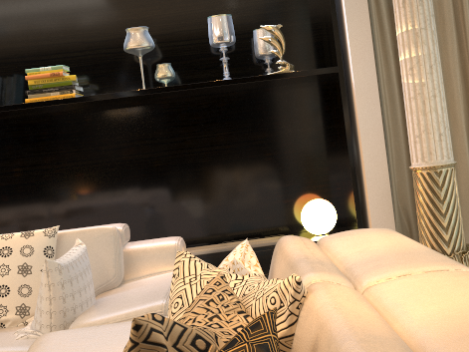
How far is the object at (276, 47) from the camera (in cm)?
509.2
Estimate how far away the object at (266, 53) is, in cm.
533.5
